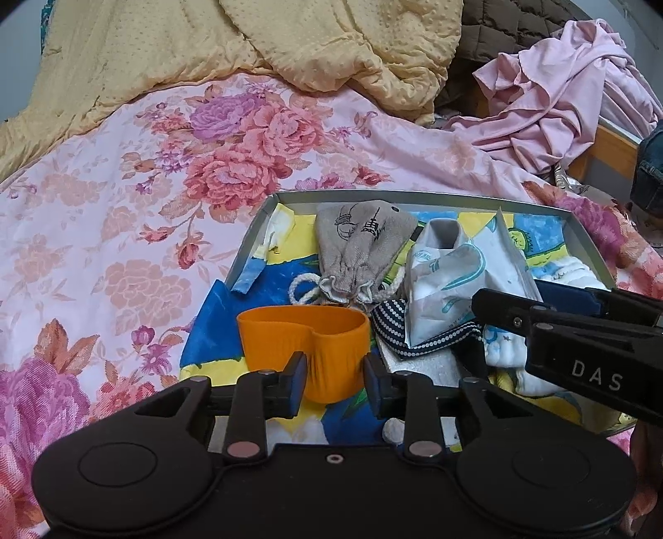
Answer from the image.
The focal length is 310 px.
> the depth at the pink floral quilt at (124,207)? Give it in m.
approximately 0.312m
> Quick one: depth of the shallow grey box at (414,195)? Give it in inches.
approximately 12.0in
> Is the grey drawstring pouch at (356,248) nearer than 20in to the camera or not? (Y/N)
Y
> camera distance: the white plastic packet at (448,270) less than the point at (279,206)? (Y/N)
Y
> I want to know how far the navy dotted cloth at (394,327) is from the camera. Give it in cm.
approximately 20.4cm
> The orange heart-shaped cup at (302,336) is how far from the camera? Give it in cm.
approximately 16.2cm
